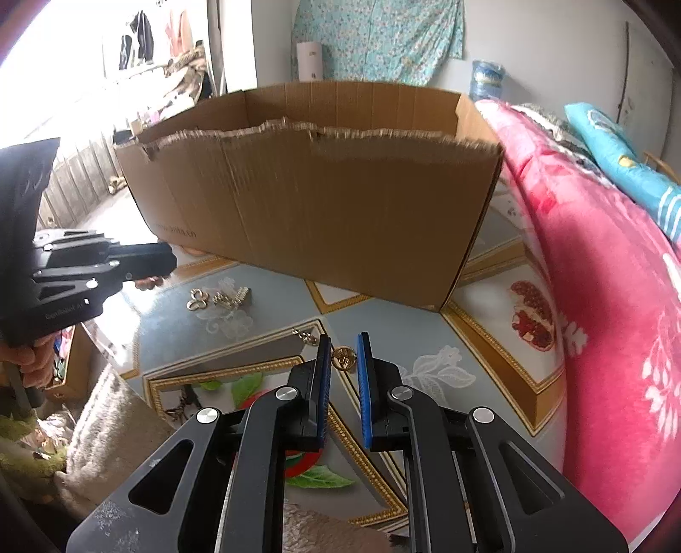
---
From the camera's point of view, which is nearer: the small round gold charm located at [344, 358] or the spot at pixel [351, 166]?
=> It looks like the spot at pixel [351, 166] is nearer.
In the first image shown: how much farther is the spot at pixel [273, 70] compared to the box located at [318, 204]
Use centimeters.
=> 133.7 centimetres more distance.
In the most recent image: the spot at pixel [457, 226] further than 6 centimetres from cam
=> yes
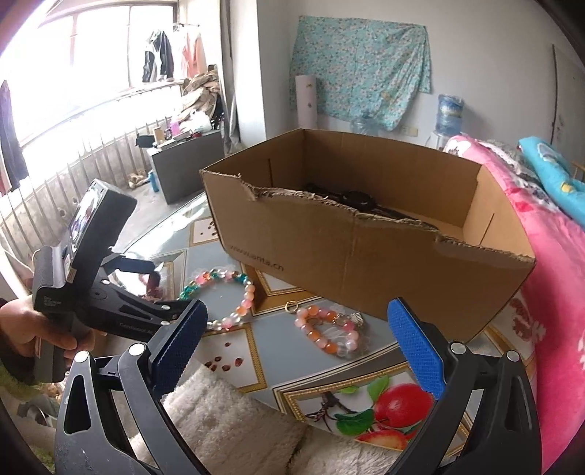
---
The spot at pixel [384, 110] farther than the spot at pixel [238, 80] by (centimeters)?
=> Around 23.6 centimetres, I think.
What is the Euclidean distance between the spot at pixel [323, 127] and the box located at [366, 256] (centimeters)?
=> Somewhere around 230.6 centimetres.
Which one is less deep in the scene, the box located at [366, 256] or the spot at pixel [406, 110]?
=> The box located at [366, 256] is closer.
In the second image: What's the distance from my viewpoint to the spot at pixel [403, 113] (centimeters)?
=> It's about 171.3 centimetres away.
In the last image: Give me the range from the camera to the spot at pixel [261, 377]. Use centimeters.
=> The depth is 15.9 centimetres.
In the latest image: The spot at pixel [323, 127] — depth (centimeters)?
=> 212.5 centimetres, roughly.
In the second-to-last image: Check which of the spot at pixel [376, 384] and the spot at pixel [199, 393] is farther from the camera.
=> The spot at pixel [199, 393] is the farther one.
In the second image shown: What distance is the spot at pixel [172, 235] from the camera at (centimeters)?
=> Somewhere near 31.9 centimetres.
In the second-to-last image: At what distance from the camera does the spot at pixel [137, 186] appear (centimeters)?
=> 17.2 centimetres or so.
